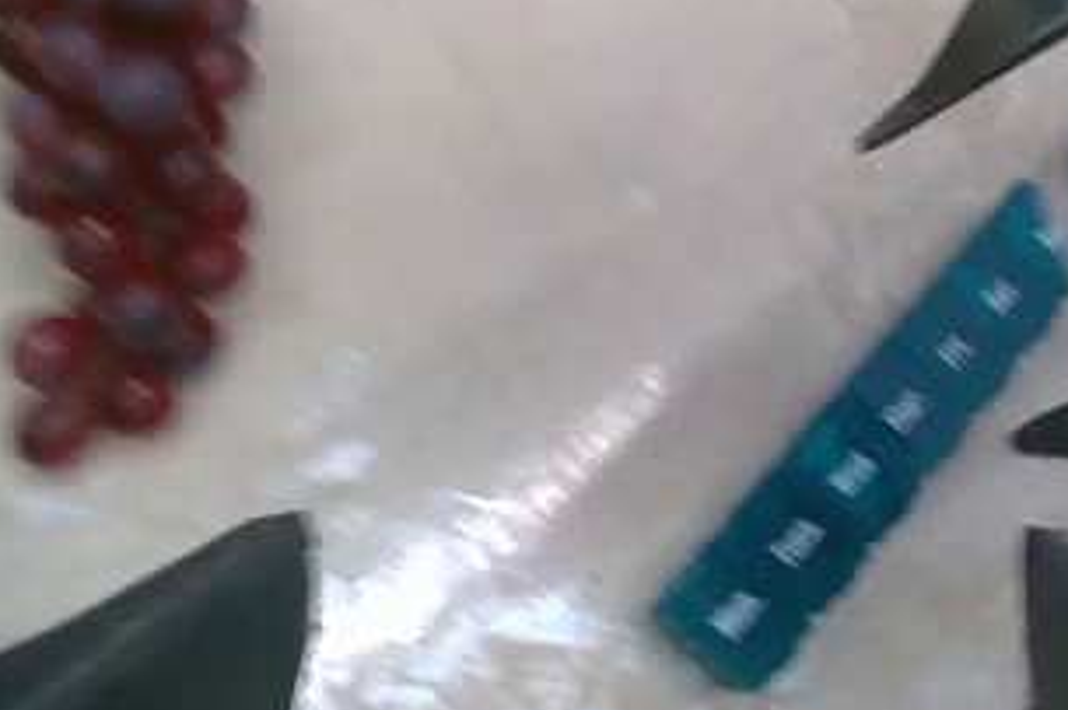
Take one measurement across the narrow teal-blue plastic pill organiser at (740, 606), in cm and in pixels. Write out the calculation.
True span ~ 3.6 cm
Edge pixels: (837, 400), (927, 477)
Apparent span = sqrt((927 - 837)**2 + (477 - 400)**2) = 118 px
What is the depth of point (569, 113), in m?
0.447
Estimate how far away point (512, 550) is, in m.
0.386
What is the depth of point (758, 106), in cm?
47.1
